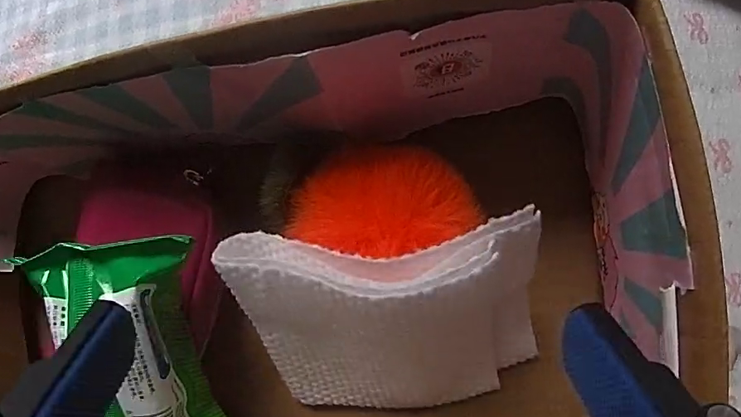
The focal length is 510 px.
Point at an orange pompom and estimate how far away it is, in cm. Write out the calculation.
Pixel: (385, 206)
Edges: (288, 202), (479, 202)
Size in the image = 479 - 288 = 191 px
True size ≈ 6.4 cm
Distance from the camera = focal length × true size / size in the image = 510 × 6.4 / 191 = 17.1 cm
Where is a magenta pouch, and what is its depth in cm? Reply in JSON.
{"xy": [145, 219], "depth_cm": 19.5}
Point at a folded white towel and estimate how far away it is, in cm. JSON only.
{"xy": [394, 327], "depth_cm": 15.3}
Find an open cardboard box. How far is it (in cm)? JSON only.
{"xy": [688, 177], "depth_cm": 10.6}
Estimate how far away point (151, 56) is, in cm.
14.3
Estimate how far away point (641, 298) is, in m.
0.140
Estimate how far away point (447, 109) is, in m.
0.194
